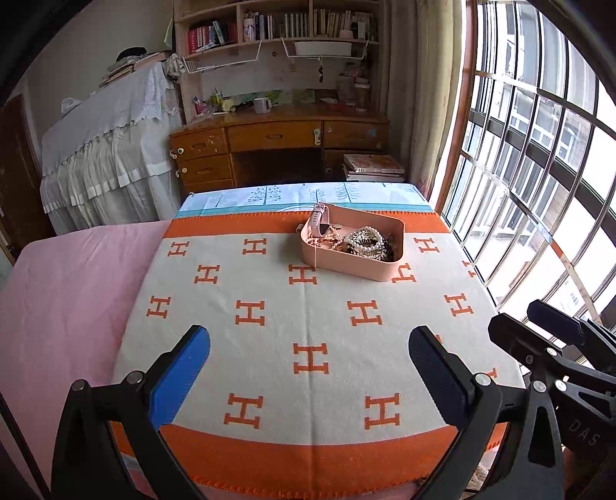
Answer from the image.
Say the depth of the point at (116, 341). (Unit: inches) Just the number.
Answer:
16.3
Say the depth of the point at (500, 261). (Unit: inches) Just the number.
Answer:
25.0
Say the depth of the point at (453, 214). (Unit: inches) Just the number.
Answer:
39.4
